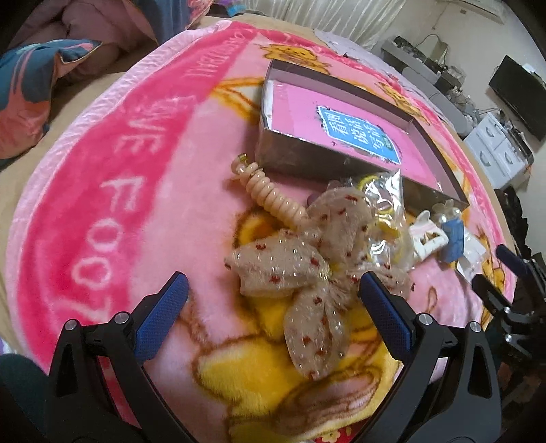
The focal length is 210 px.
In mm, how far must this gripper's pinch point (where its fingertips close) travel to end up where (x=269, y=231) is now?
27

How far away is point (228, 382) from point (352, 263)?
100mm

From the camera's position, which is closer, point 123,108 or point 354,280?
point 354,280

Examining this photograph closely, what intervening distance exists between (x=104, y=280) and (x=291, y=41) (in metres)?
0.726

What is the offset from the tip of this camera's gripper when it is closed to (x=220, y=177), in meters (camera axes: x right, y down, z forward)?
(-0.039, -0.065, 0.026)

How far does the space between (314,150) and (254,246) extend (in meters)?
0.088

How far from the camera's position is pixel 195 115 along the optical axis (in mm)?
193

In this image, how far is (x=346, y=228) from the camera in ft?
0.353

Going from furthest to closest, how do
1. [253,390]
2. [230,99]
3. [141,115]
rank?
[230,99] > [141,115] > [253,390]

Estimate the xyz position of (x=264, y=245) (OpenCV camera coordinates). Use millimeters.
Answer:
(-4, 14, 108)

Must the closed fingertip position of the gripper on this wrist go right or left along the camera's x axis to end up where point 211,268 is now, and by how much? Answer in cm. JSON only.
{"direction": "left", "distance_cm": 3.5}

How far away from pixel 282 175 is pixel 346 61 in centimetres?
65.3

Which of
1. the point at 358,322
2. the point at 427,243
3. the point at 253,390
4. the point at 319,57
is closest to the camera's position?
the point at 253,390

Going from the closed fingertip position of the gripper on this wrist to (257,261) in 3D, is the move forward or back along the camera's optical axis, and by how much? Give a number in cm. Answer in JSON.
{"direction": "back", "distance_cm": 3.1}

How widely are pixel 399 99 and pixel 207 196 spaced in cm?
68.1

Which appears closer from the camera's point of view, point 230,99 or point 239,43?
point 230,99

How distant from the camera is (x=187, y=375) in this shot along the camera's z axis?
0.086 meters

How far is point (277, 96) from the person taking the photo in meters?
0.254

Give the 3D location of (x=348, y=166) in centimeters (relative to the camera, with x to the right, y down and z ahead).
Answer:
(6.2, -4.1, 16.0)

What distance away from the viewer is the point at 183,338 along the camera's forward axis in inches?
3.68

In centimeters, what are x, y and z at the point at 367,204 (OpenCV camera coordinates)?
(5.2, -0.7, 10.7)

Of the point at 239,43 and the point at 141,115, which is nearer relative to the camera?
the point at 141,115

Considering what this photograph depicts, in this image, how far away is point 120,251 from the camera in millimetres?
109

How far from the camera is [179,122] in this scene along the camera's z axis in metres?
0.181

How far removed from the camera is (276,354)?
0.100 metres

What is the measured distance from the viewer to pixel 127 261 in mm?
106

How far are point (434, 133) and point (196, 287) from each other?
691 millimetres
